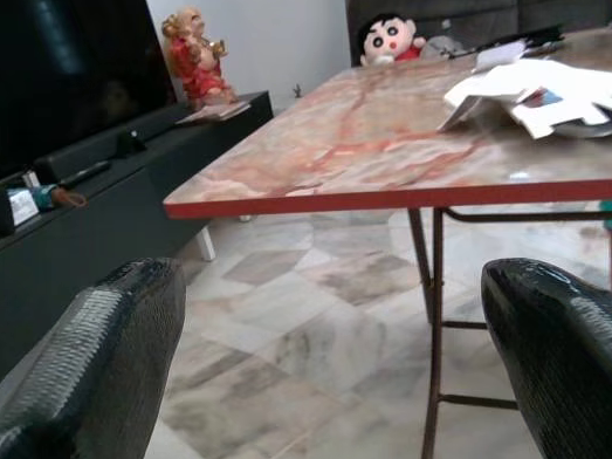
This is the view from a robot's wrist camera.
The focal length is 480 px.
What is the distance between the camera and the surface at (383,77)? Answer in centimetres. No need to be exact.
99 centimeters
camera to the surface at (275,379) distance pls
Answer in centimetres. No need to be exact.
128 centimeters
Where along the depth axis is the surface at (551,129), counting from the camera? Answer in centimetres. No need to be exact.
43 centimeters
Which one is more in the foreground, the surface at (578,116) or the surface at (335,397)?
The surface at (578,116)
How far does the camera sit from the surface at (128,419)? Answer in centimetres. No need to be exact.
7 centimeters
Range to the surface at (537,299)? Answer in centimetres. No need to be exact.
8 centimeters
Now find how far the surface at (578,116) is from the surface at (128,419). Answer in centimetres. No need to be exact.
47 centimeters
